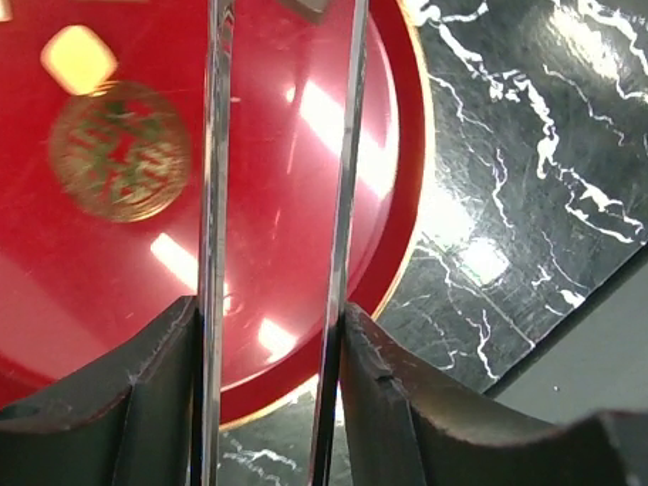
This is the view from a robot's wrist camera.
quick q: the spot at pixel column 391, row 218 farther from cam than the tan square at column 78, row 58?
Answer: Yes
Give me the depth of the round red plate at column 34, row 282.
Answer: 28.2 cm
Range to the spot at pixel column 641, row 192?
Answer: 30.8 cm
